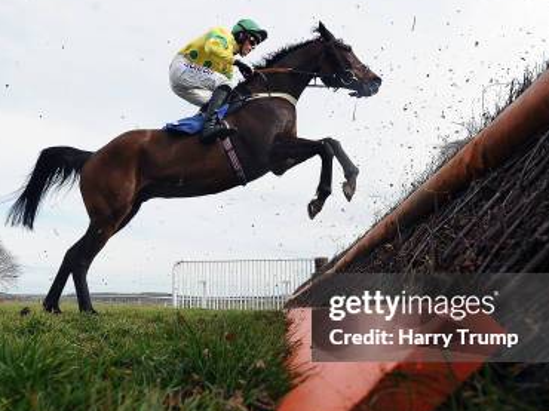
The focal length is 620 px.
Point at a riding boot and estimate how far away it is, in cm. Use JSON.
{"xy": [212, 117], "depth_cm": 481.0}
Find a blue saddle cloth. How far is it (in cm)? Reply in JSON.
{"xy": [193, 122], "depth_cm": 483.3}
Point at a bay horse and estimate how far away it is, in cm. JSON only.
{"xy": [195, 159], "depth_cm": 485.0}
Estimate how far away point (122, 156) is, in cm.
497.1
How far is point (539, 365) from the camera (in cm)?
152.4
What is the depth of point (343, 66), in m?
5.172
